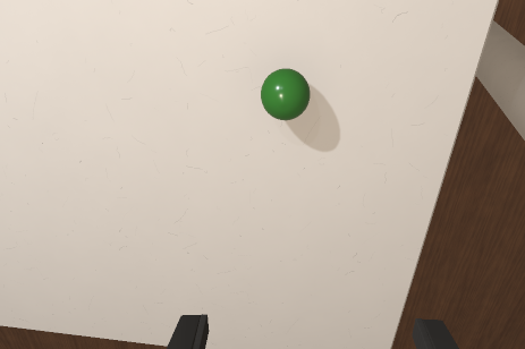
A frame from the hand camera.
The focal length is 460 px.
The TCP reaches the ball after a tool-frame translation of 1 centimetre left, 1 centimetre up and 27 centimetres forward.
For the fingertips to be even with the point at (238, 104), the arm must advance 32 centimetres.
The forward offset of the point at (371, 322) from the gripper's fingertips along the gripper's axis is 33 centimetres.
The lateral offset of the point at (371, 322) from the gripper fingertips is 10 centimetres right.
The side-to-side move that centers the gripper on the point at (238, 104) is 5 centimetres left.
